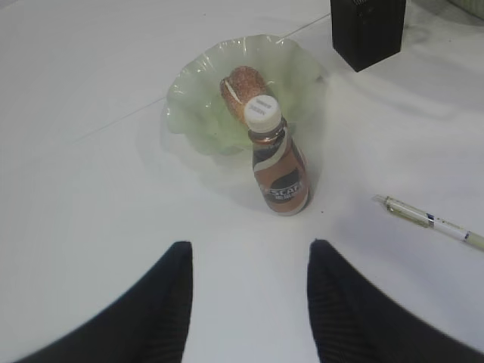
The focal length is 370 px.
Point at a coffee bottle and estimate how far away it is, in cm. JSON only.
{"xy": [277, 160], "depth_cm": 36.0}
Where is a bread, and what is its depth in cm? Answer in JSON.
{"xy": [244, 83], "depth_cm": 49.3}
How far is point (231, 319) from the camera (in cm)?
39.8
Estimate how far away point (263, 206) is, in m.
0.461
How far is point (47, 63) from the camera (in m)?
0.770
